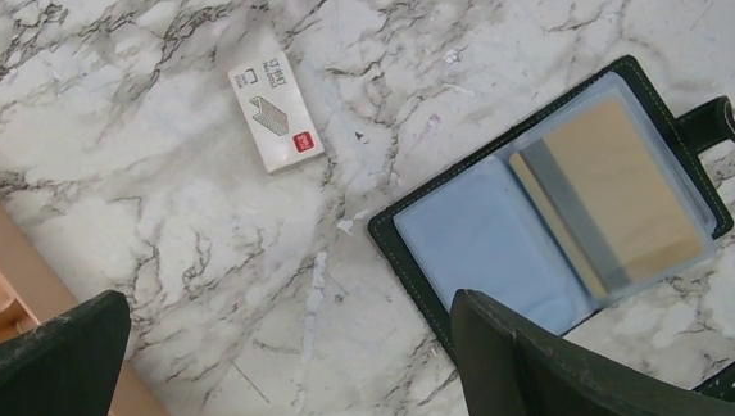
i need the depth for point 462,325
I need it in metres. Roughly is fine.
0.14 m
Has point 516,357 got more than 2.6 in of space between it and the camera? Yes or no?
yes
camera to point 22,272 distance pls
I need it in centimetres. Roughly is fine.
25 cm
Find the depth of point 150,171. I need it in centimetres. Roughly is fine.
28 cm
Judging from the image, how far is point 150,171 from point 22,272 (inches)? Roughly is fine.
3 in
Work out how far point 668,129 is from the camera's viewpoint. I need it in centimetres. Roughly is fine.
29 cm
